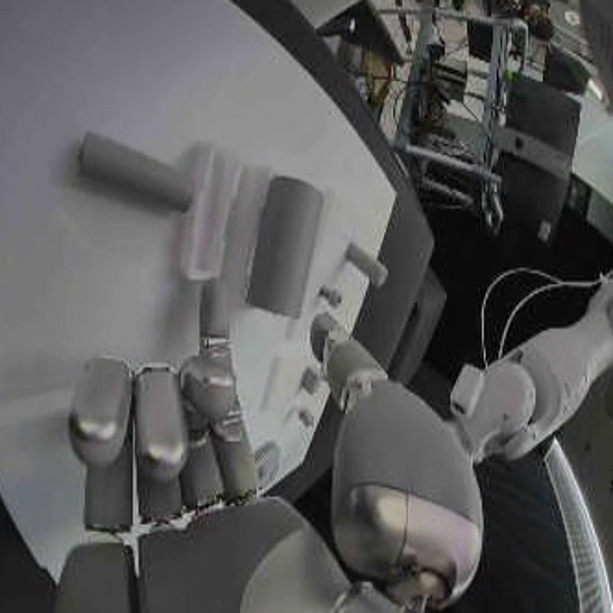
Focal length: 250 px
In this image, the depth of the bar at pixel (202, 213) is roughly 4.5 inches.
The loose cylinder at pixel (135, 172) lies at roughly 3.1 inches from the camera.
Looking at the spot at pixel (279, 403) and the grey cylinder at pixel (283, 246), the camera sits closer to the grey cylinder at pixel (283, 246).
